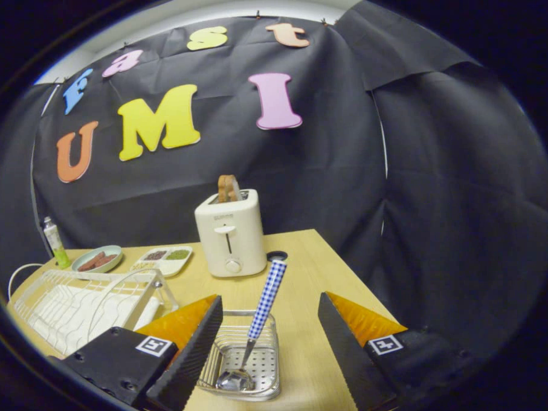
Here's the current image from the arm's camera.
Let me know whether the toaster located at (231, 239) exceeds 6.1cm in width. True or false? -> True.
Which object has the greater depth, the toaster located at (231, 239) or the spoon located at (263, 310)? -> The toaster.
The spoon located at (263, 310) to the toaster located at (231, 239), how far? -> About 8.9in.
